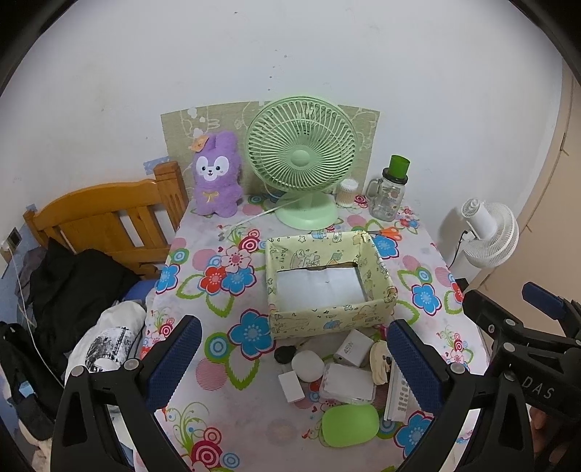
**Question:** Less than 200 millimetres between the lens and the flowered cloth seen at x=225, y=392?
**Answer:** Nope.

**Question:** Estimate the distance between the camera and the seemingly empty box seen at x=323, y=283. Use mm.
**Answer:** Somewhere near 438 millimetres.

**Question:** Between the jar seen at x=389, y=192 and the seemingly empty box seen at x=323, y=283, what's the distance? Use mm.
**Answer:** Estimated: 304 millimetres.

